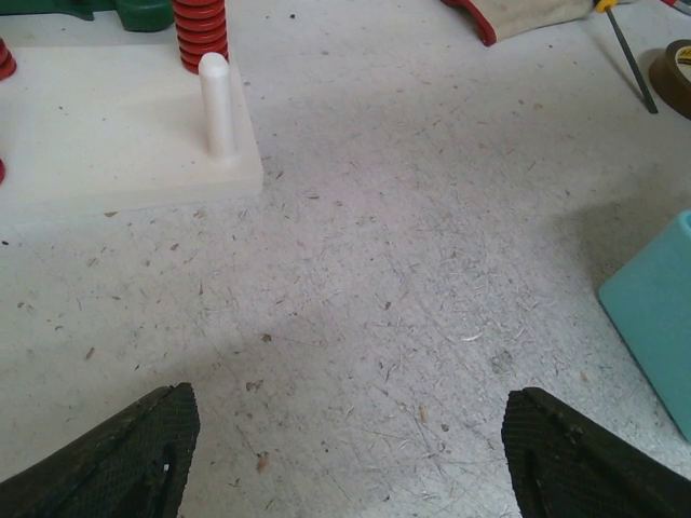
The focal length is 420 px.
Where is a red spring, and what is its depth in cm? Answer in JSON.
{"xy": [201, 27], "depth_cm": 23.6}
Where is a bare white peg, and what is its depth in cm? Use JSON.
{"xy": [216, 103], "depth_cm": 19.7}
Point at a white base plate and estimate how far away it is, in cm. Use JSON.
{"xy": [108, 119], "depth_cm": 23.9}
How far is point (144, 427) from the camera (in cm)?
7.2
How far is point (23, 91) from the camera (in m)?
0.236
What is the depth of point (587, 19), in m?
0.410
